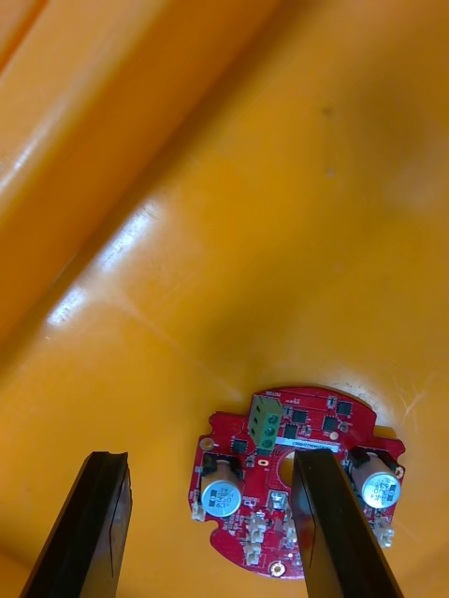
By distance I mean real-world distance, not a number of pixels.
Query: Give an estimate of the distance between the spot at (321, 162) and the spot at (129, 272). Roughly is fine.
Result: 3 in.
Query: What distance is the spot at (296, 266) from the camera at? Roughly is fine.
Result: 6 in.
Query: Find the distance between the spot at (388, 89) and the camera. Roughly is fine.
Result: 5 in.
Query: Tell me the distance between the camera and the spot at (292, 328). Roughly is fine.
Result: 6 in.
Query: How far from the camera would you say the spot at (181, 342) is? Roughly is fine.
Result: 6 in.
